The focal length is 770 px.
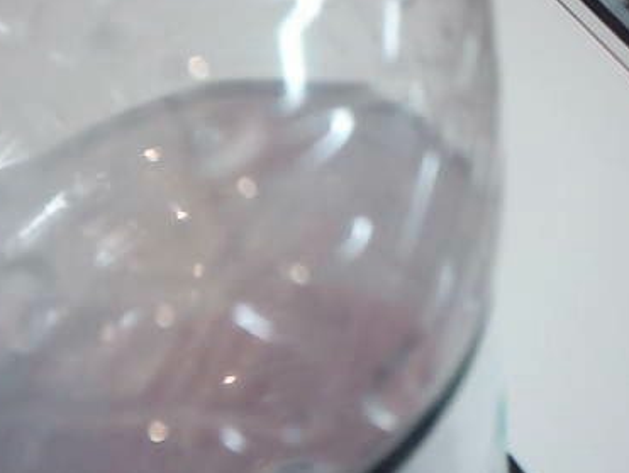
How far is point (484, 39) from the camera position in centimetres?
36.4

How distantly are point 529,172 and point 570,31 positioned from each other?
111 mm

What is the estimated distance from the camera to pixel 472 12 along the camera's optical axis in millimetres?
372

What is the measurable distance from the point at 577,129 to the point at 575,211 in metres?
0.049

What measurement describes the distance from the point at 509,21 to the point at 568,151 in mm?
79

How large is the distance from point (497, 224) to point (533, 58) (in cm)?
11.0

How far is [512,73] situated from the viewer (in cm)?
35.9

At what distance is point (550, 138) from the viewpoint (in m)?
0.346

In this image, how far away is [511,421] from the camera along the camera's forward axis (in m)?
0.267

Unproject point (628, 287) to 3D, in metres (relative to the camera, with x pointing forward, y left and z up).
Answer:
(0.320, -0.132, -0.022)

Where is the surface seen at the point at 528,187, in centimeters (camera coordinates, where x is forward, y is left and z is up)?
(32.5, -9.2, 2.1)

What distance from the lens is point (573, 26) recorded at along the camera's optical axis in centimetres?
39.9

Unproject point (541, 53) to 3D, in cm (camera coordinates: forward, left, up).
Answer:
(37.6, -11.4, 9.2)

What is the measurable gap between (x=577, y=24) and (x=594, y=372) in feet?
0.662

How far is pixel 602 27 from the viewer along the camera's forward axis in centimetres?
40.9

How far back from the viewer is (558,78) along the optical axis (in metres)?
0.370

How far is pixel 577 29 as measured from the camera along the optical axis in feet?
1.308
